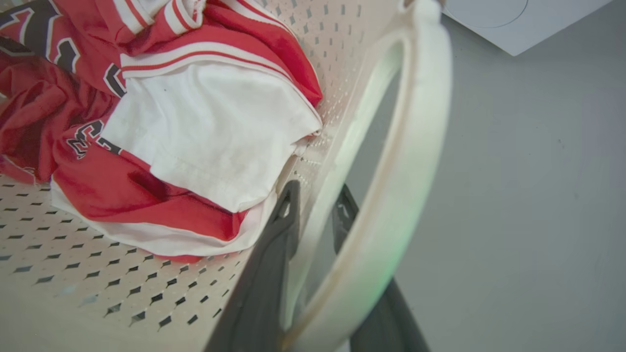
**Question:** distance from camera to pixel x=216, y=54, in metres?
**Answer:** 0.19 metres

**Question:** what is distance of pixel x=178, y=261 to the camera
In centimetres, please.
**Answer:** 18 centimetres

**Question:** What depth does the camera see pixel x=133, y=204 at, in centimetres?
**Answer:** 17 centimetres

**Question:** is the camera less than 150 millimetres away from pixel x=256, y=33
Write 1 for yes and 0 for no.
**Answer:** 0

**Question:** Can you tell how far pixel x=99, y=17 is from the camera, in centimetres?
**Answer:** 20 centimetres

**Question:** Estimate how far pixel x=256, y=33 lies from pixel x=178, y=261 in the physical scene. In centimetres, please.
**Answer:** 19 centimetres

